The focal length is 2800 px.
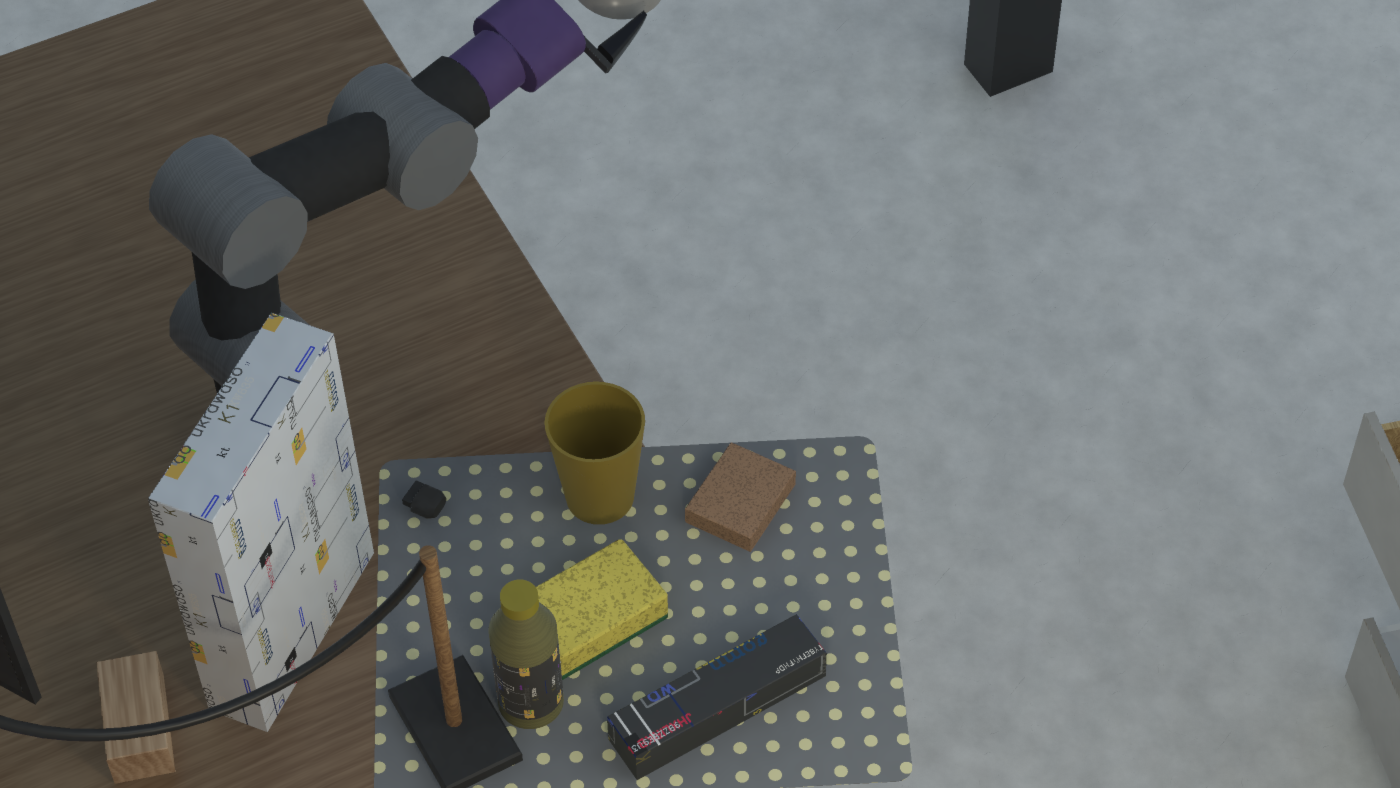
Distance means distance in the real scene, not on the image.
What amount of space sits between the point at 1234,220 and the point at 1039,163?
0.277m

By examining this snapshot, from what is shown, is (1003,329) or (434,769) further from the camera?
(1003,329)

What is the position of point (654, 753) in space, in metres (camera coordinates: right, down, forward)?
(-0.037, 0.289, 2.249)

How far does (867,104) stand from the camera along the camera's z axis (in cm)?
392.8

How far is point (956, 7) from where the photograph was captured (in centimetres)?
404.2

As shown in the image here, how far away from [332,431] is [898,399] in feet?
4.890

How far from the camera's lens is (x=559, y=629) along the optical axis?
7.589 ft

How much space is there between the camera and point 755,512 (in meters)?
2.399

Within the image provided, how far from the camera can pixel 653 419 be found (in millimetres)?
3597

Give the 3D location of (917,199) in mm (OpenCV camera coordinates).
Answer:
(296, -265, 3819)

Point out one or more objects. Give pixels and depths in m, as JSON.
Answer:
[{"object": "bottle", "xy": [526, 658], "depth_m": 2.210}, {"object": "plug", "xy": [424, 500], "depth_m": 2.415}]

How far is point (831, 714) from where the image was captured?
2301 millimetres

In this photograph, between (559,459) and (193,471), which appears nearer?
(193,471)

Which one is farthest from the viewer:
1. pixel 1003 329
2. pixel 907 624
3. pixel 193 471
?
pixel 1003 329

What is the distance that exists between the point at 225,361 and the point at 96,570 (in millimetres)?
236

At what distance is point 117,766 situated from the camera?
2.250m

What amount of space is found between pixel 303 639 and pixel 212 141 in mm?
415

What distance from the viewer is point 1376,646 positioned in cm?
321.5
